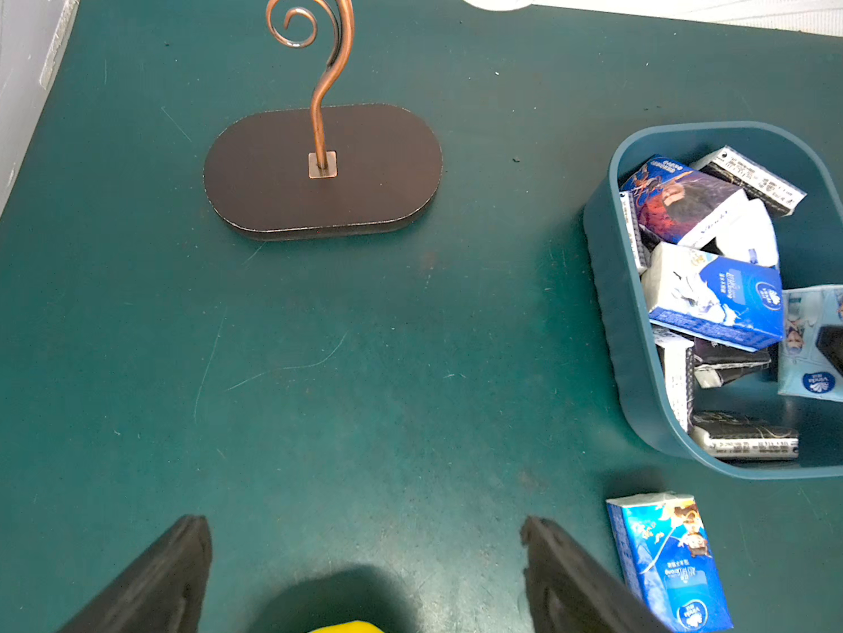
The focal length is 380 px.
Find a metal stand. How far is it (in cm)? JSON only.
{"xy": [283, 191], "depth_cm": 33.7}
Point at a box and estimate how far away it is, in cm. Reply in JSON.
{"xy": [662, 538], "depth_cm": 25.2}
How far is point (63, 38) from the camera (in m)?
0.409
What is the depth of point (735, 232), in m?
0.265
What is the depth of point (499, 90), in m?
0.373
